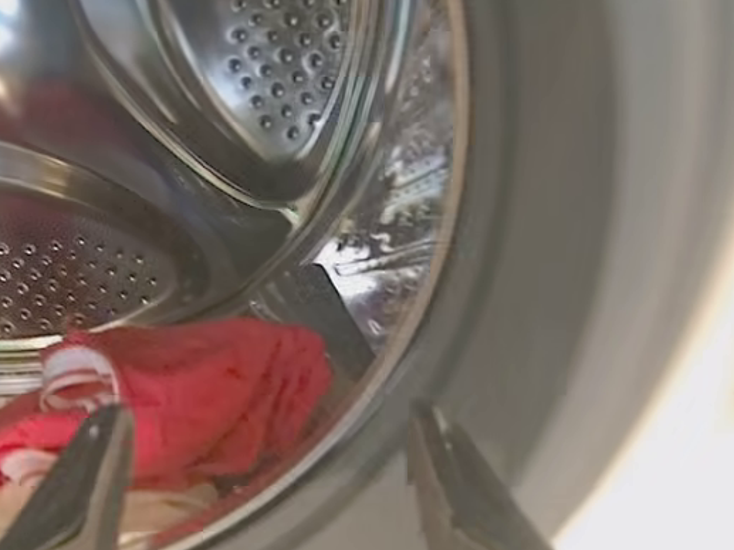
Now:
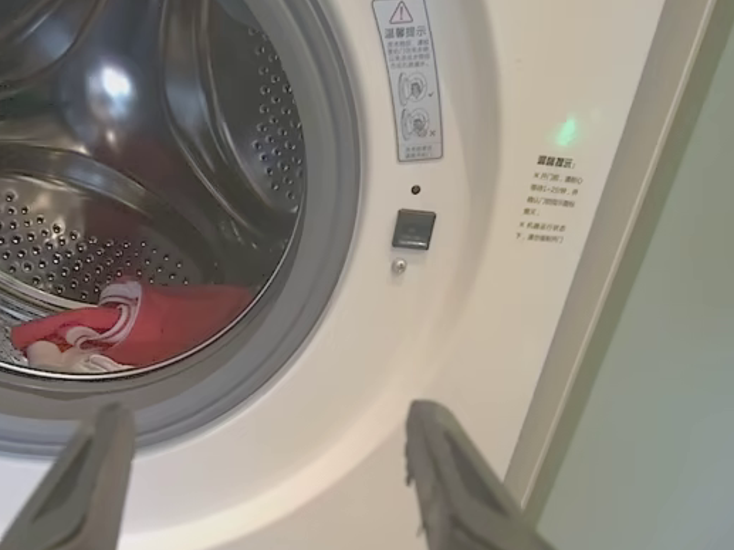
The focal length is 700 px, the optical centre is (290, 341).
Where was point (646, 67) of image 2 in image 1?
out of view
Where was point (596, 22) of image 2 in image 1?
out of view
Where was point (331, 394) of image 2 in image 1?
out of view
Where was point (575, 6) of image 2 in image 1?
out of view
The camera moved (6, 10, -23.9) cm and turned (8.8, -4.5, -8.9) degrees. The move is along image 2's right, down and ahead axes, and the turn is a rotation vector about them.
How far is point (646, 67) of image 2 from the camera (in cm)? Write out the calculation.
Same point in image 1: out of view, so can't triangulate
Estimated depth ≈ 34.7 cm
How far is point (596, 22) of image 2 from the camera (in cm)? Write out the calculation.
Same point in image 1: out of view, so can't triangulate
Estimated depth ≈ 32.7 cm
